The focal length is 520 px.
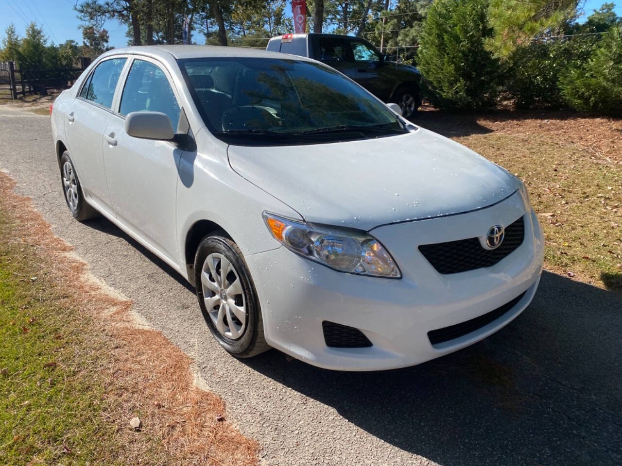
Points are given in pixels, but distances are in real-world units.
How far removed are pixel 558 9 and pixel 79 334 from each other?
8.23 m

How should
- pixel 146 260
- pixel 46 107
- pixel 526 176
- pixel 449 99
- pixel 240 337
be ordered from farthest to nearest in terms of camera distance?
pixel 46 107
pixel 449 99
pixel 526 176
pixel 146 260
pixel 240 337

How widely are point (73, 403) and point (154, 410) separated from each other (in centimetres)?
42

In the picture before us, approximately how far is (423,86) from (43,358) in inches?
438

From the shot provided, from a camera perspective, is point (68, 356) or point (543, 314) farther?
point (543, 314)

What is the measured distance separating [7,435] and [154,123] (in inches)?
71.7

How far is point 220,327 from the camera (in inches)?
121

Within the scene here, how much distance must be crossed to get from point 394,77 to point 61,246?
29.9ft

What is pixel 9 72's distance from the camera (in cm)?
2125

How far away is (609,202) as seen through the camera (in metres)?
6.11

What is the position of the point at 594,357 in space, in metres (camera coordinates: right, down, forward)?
(1.76, 0.78, 3.21)

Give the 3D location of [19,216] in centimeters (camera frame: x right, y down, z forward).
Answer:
(-301, -17, 533)

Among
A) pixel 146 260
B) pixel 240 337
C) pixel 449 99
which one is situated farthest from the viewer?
pixel 449 99

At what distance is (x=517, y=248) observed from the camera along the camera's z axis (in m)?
2.91

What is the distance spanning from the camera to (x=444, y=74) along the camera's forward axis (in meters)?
11.5

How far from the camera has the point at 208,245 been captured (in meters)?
2.98

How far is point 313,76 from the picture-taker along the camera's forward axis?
409cm

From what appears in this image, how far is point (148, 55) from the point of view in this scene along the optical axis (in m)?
3.93

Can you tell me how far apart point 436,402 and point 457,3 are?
1078cm

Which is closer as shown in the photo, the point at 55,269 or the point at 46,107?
the point at 55,269

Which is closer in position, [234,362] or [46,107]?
[234,362]

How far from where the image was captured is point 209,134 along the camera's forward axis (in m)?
3.11

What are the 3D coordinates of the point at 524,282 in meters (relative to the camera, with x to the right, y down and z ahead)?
(1.18, 0.27, 2.86)
